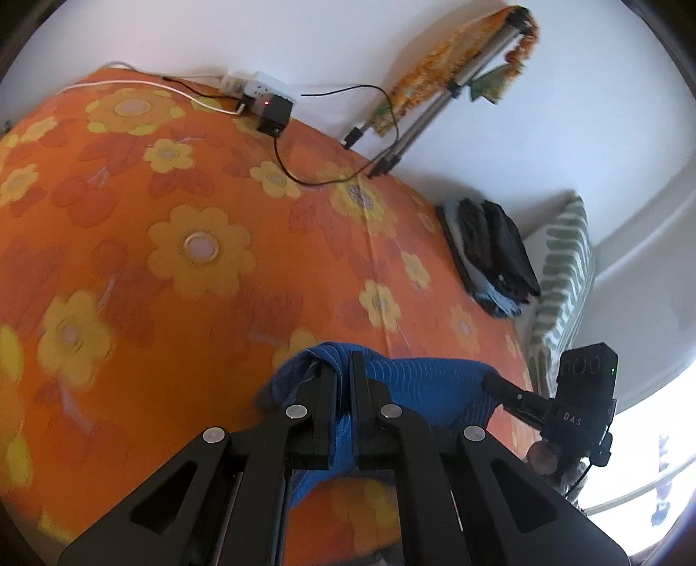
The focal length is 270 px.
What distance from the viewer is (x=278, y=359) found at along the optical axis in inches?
7.97

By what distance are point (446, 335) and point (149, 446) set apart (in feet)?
1.246

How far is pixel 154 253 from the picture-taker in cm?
17.7

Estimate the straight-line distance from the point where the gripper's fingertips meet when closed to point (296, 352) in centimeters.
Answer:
9.6

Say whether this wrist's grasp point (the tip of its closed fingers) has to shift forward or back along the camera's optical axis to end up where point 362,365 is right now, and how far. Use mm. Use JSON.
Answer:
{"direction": "back", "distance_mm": 20}

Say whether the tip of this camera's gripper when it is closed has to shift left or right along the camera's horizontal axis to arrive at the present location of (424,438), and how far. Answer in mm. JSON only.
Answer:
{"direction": "right", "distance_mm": 23}

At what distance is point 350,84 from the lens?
0.394m

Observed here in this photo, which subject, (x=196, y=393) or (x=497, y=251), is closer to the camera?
(x=196, y=393)

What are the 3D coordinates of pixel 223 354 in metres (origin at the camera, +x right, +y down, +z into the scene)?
(-0.087, 0.047, 0.178)

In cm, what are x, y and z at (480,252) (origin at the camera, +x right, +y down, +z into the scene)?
(28.9, -7.7, 50.5)

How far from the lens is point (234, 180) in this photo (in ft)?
0.885

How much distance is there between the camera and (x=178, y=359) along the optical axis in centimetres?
15.5

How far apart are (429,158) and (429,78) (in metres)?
0.210

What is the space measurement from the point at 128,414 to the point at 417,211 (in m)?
0.592

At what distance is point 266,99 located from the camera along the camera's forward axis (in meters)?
0.346

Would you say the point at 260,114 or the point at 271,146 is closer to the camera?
the point at 271,146

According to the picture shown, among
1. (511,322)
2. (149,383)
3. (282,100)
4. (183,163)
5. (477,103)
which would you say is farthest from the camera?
(511,322)

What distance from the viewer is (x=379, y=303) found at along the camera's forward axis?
31.3 centimetres

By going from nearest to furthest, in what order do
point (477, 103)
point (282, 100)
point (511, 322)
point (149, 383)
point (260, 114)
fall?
point (149, 383), point (282, 100), point (260, 114), point (477, 103), point (511, 322)

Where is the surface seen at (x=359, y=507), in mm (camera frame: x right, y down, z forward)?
(14, 181, 168)

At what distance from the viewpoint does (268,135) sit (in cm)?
35.8

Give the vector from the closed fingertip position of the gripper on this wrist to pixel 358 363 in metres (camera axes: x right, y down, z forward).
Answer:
(0.007, -0.003, -0.019)

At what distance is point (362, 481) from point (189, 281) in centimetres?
21.7

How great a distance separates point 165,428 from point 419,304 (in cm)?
33.5

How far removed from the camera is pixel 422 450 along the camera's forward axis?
0.189ft

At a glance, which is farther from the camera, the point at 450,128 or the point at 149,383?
the point at 450,128

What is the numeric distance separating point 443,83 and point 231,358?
522mm
